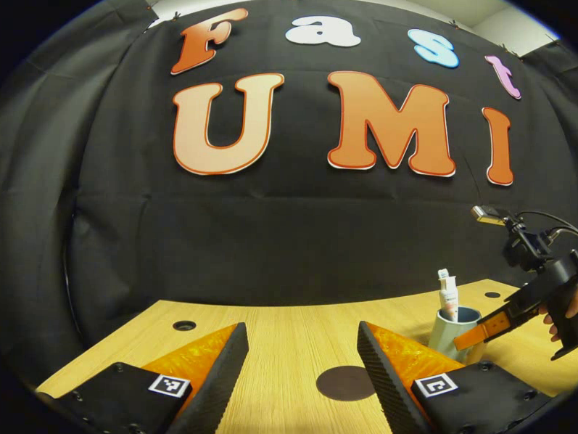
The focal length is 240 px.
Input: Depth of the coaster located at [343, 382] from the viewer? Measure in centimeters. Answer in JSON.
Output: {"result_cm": 27}
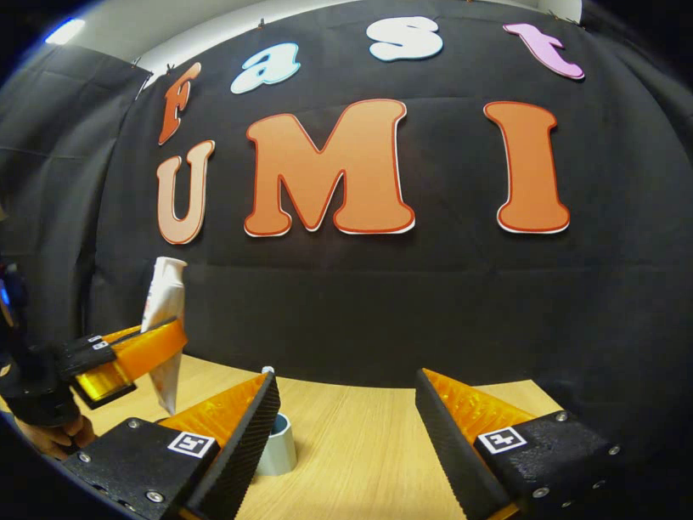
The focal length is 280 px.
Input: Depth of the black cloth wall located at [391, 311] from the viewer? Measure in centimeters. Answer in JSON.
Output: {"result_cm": 53}
